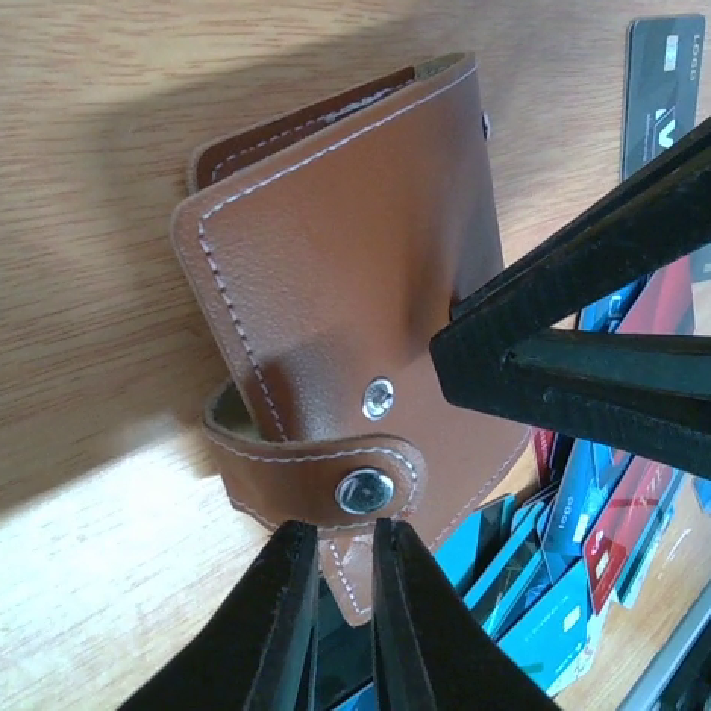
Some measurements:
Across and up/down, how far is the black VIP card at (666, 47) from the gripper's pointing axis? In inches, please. right by 4in; up by 3in
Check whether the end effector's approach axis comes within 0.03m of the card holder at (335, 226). no
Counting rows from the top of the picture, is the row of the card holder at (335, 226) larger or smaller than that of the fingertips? smaller
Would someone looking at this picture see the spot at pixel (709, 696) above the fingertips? no
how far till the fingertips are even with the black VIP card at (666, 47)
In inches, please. 6in
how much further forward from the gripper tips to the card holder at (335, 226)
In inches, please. 1in
